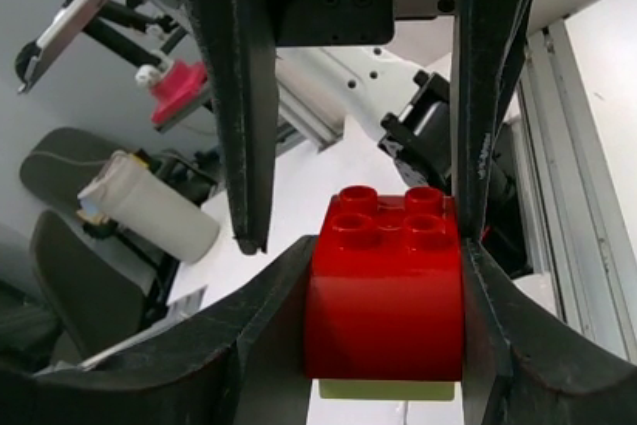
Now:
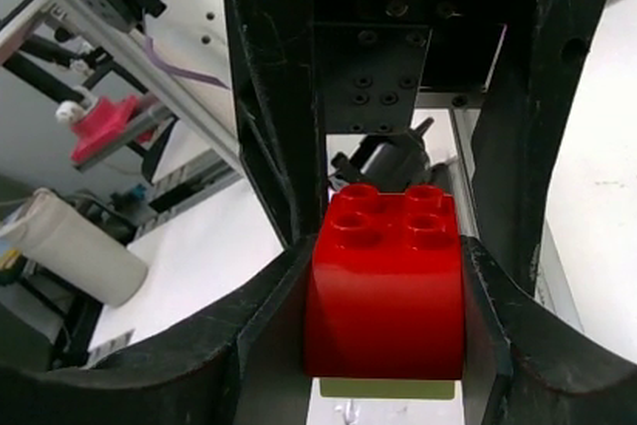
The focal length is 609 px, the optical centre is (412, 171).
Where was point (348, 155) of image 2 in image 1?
[399, 116]
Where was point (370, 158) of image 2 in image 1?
[423, 119]
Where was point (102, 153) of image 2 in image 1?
[180, 115]
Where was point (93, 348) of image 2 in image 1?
[171, 302]
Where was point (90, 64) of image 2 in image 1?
[164, 28]
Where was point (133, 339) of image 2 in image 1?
[204, 297]
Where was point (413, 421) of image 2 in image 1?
hidden
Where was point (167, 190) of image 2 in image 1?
hidden
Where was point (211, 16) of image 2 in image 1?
out of view
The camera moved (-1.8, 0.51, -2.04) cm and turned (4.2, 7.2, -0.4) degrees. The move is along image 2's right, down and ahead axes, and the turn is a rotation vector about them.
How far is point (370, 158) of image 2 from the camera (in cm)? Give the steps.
In image 1: (423, 119)
Lens distortion: small
Corrected for the turn = (423, 119) rotated by (-4.2, -7.2, 0.4) degrees = (346, 163)
Shift in x = 346 - 370 = -24 px
Pixels from centre = 346 - 412 = -66 px
Depth = (focal length * move right - pixels from centre * move ahead) / shift = (609 * (-1.8) - (-66) * (-2.04)) / (-24) = (-1096.2 - 134.64) / (-24) = -1230.84 / (-24) = 51.3 cm
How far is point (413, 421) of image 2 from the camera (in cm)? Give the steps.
In image 1: hidden, so can't triangulate
Depth ~ 48.6 cm
